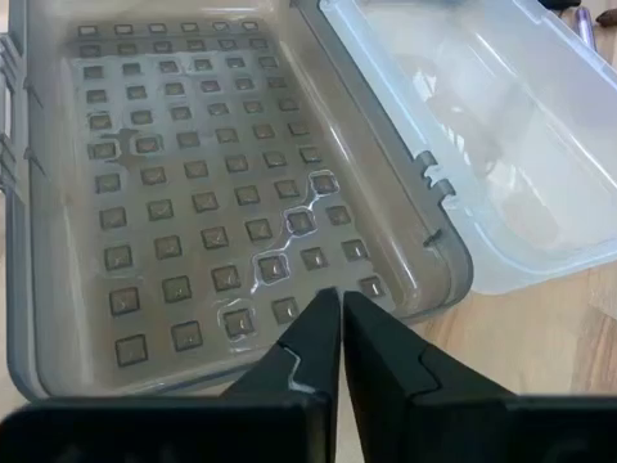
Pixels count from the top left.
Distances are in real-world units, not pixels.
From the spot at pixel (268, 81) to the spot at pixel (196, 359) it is 142 mm.
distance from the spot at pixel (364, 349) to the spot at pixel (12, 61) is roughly 182 mm
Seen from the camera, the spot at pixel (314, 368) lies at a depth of 65 mm.
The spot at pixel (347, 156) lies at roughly 191 mm from the camera.
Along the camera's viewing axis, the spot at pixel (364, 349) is 80 mm out.
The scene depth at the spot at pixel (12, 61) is 167 mm.
